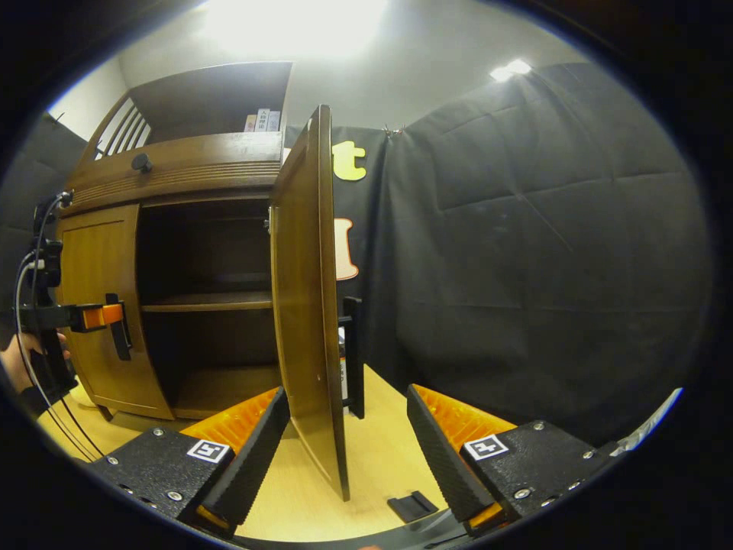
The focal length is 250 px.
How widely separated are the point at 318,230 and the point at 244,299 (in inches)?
13.43

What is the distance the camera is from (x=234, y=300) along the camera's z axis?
0.398 meters

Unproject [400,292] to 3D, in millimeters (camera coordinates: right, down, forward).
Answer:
(130, 74, 926)

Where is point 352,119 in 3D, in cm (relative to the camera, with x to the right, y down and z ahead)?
(-5.5, -95.8, 108.3)

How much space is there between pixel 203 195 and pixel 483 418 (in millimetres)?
463

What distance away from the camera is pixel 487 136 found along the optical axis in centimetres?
58.8

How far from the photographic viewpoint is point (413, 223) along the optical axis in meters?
0.886

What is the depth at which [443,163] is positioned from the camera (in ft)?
2.497

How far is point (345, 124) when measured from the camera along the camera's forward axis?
1.077 metres

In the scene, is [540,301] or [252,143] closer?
[252,143]

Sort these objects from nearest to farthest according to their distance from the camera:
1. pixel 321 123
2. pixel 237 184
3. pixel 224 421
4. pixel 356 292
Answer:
pixel 224 421 < pixel 321 123 < pixel 237 184 < pixel 356 292

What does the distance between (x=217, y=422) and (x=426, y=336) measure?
2.687ft

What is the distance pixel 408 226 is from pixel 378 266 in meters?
0.246

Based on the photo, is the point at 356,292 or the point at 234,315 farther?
the point at 356,292

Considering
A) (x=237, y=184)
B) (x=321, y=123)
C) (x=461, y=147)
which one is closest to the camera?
(x=321, y=123)

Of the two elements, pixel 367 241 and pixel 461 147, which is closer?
pixel 461 147

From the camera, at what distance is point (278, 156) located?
1.216 feet

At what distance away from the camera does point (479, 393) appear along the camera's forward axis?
0.638 metres

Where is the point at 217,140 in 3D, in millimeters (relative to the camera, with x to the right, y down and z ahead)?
(-263, -284, 322)

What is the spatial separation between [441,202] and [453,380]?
684 millimetres

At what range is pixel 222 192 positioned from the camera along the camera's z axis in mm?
338

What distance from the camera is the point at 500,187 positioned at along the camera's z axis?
0.589 m

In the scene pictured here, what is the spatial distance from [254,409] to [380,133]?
137.4 centimetres
